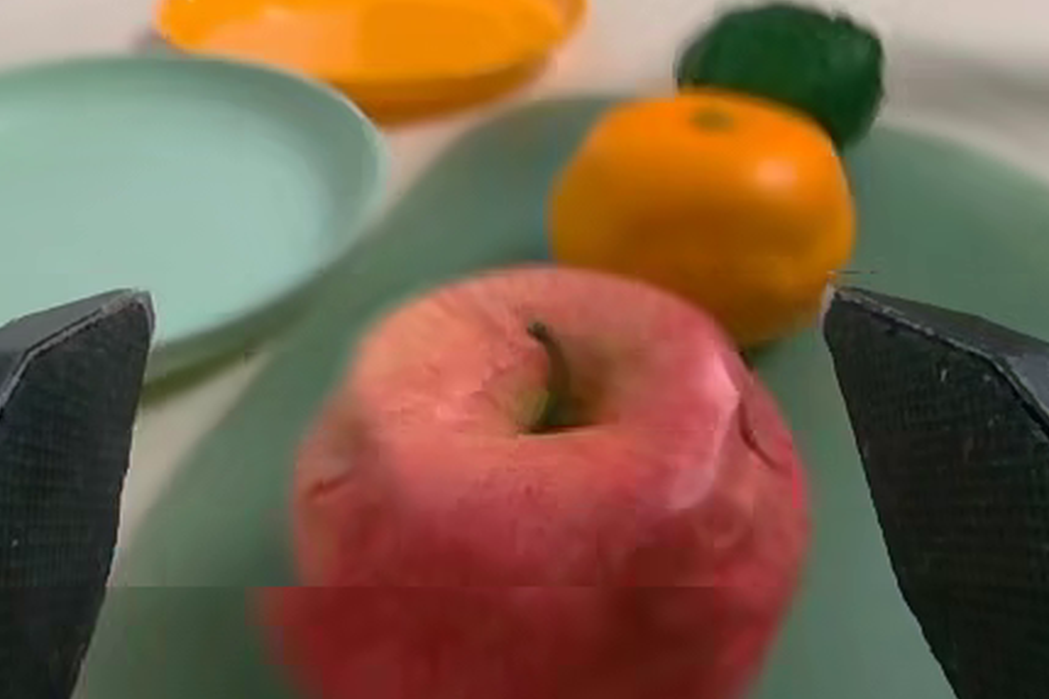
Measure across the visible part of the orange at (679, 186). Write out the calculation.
Real span ≈ 6.7 cm
Edge pixels: (583, 142), (845, 264)
Span in the image = √((845 − 583)² + (264 − 142)²) = 289 px
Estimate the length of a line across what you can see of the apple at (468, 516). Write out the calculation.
Real span ≈ 6.9 cm
Edge pixels: (303, 443), (768, 649)
Span in the image = √((768 − 303)² + (649 − 443)²) = 509 px
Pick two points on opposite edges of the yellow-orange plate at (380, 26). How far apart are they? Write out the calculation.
Real span ≈ 17.9 cm
Edge pixels: (157, 26), (578, 26)
Span in the image = 578 − 157 = 421 px
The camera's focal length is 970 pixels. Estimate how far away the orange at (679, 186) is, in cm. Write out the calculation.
Distance from the camera = focal length × real span / span in the image = 970 × 6.7 / 289 = 22.5 cm
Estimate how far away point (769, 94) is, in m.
0.30
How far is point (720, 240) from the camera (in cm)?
21.2
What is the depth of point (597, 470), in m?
0.12
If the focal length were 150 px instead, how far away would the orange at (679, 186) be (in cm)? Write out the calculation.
Distance from the camera = focal length × real span / span in the image = 150 × 6.7 / 289 = 3.5 cm
